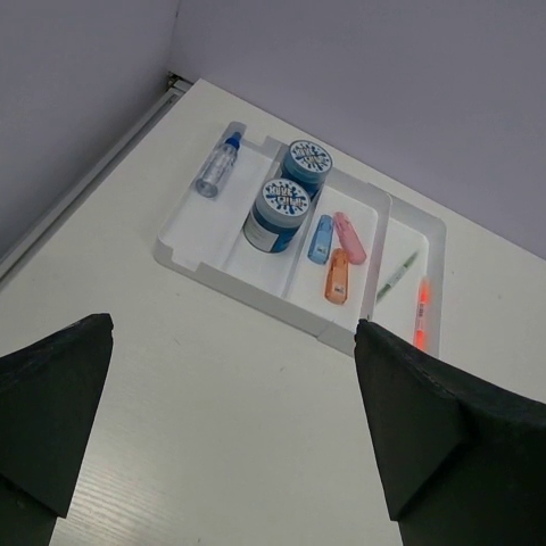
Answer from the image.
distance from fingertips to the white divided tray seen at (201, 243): 399 millimetres
